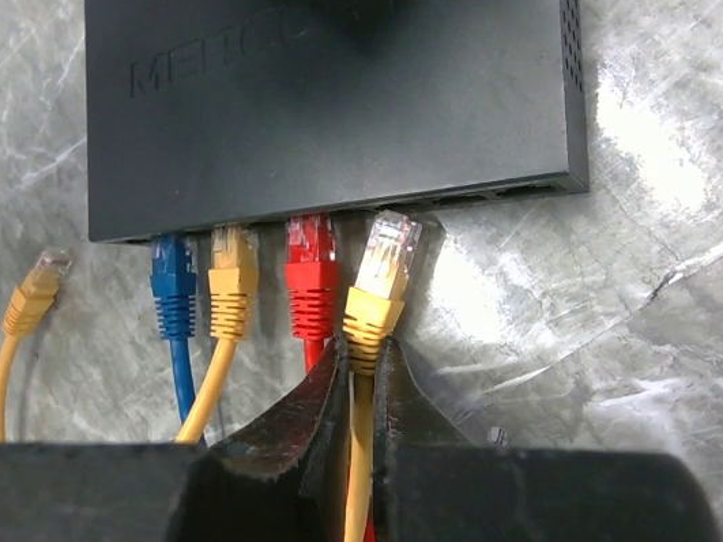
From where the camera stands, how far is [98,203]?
18.6cm

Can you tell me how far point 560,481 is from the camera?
0.03 metres

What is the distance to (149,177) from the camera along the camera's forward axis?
17.2 centimetres

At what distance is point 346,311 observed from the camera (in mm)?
145

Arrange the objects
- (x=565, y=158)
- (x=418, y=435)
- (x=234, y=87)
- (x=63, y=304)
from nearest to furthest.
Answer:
1. (x=418, y=435)
2. (x=565, y=158)
3. (x=234, y=87)
4. (x=63, y=304)

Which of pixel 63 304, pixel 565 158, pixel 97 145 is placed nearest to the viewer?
pixel 565 158

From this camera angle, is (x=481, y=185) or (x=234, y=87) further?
(x=234, y=87)

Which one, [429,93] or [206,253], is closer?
[429,93]

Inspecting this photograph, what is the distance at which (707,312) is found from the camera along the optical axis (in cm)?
11.1

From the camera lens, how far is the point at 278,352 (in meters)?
0.17

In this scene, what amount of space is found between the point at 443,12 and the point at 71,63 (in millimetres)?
190

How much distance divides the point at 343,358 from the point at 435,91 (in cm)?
6.5

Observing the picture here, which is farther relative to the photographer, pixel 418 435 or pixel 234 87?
pixel 234 87

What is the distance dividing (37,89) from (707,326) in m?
0.28

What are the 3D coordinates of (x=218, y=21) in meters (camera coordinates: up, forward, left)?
(0.072, 0.156, 0.041)

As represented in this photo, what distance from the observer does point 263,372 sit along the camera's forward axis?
0.583 ft

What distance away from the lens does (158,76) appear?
0.17 metres

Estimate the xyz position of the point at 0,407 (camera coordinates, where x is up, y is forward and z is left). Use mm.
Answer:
(-63, 250, 166)

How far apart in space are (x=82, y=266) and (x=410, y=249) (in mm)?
161

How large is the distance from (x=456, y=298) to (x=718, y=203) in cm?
6.4

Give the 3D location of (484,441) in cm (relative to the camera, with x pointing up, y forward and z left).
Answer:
(-4.5, 13.7, -3.2)

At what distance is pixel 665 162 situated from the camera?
11.6 cm

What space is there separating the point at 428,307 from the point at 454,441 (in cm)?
7.1
